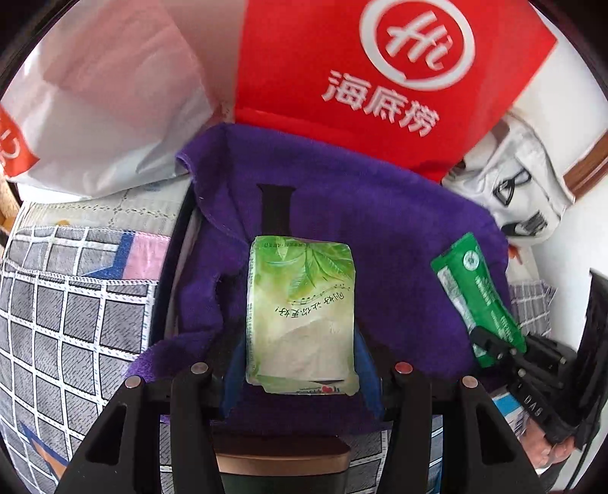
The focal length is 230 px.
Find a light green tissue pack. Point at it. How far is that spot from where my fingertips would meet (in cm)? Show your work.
Where the fingertips would meet: at (299, 325), depth ≈ 13.1 cm
Light green tissue pack: at (300, 285), depth ≈ 11.2 cm
Ahead = object depth - fingertip depth = 11.2 - 13.1 = -1.9 cm
Right of the fingertips ≈ 0.0 cm
Down from the fingertips ≈ -2.4 cm
Total distance = √(ahead² + right² + down²) = √((-1.9)² + 0.0² + (-2.4)²) = 3.1 cm
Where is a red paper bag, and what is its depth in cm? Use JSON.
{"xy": [404, 83], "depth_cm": 12.0}
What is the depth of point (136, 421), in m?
0.045
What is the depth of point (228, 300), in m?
0.142
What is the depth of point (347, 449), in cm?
8.3
